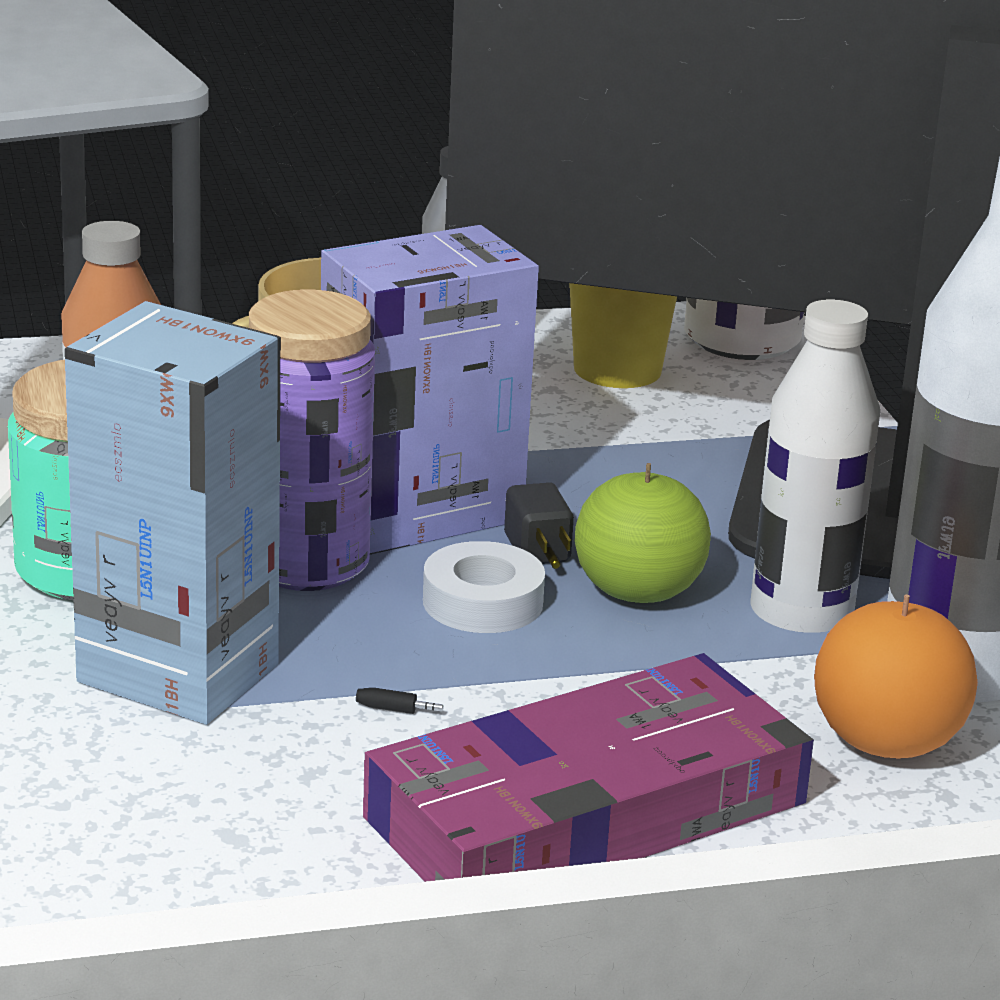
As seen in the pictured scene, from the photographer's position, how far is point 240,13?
429.3 cm

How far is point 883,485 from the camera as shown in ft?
4.636

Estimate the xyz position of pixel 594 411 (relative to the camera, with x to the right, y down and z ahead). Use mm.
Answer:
(57, -53, 1507)

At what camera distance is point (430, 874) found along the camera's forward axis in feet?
3.519

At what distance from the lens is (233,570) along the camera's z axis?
1.164m

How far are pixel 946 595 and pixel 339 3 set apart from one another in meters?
3.330

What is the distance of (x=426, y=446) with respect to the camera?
132.1cm

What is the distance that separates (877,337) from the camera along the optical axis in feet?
10.459

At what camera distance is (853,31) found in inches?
50.79

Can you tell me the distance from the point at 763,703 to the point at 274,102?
2.863m

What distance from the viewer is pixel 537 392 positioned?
152.7 centimetres

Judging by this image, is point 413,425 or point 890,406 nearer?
point 413,425

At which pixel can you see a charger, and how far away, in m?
(539, 522), 1.318 m

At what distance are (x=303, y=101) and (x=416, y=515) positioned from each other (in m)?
2.650

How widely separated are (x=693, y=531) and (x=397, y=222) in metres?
2.238

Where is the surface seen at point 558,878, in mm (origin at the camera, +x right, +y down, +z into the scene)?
(20, 130, 861)

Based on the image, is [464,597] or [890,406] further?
[890,406]

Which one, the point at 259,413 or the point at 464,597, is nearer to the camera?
the point at 259,413
